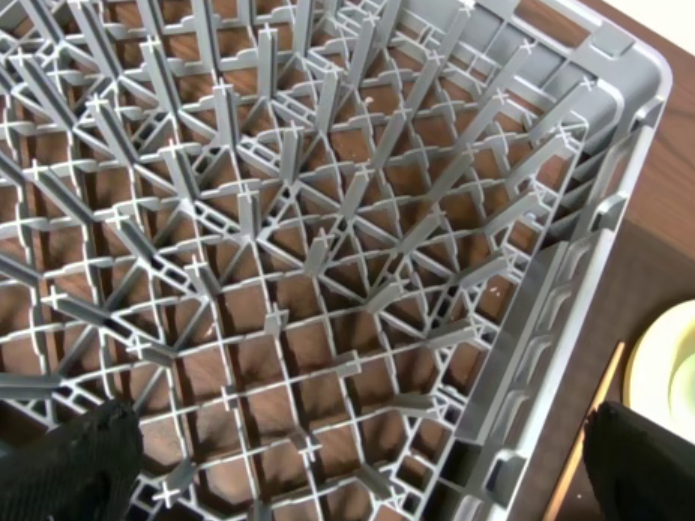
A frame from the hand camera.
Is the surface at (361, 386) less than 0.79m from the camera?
yes
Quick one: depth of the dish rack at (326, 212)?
0.386m
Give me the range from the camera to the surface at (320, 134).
0.397m
